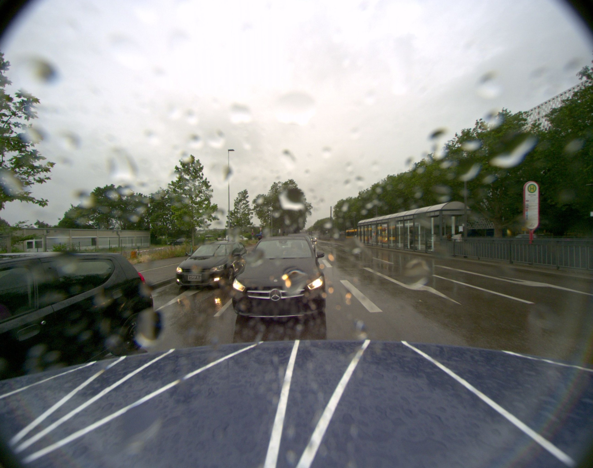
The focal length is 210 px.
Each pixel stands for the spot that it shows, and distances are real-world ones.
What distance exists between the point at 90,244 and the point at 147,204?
2328 centimetres

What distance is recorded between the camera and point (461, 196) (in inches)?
1379

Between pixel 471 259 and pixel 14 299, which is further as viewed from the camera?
pixel 471 259

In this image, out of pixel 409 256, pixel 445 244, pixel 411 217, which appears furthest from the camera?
pixel 411 217

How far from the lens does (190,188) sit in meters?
17.8

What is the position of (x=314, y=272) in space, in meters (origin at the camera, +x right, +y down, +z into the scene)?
(0.35, 0.75, 4.24)

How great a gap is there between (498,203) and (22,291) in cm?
4550

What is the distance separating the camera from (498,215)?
34.3 m

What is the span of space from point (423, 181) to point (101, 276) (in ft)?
133

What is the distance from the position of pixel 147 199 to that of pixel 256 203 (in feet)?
96.5

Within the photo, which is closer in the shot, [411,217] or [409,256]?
[409,256]

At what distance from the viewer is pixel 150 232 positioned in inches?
2015

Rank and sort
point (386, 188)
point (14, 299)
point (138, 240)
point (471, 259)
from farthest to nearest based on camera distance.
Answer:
point (386, 188)
point (138, 240)
point (471, 259)
point (14, 299)

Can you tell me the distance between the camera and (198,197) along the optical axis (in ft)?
61.1

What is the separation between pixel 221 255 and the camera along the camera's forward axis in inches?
297

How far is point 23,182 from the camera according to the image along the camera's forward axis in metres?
7.56

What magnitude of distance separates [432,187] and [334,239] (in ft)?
66.0

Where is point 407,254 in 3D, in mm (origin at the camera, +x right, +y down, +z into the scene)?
(7674, 1262, 14537)

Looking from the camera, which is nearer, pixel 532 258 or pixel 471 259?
pixel 532 258

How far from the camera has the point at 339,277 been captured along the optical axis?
7.93 metres

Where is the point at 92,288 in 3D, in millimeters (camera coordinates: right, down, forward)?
(-2709, 686, 2754)

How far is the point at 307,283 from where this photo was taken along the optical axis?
366 centimetres

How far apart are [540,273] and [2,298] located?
11.9 m
